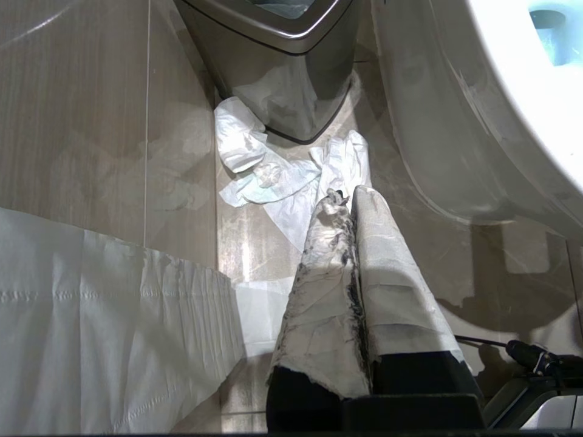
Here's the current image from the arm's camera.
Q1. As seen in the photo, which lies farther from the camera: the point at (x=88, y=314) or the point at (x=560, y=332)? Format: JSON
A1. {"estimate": "point at (x=560, y=332)"}

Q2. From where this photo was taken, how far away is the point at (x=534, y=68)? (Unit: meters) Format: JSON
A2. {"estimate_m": 0.223}

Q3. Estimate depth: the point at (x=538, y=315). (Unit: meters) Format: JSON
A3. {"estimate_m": 0.625}

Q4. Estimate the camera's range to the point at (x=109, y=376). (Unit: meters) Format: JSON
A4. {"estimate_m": 0.163}

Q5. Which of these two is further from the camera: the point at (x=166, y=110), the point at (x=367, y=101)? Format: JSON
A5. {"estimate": "point at (x=367, y=101)"}

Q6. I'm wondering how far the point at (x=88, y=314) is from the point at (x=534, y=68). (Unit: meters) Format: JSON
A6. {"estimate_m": 0.263}

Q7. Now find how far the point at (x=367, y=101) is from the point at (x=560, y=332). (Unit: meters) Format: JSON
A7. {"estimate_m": 0.518}

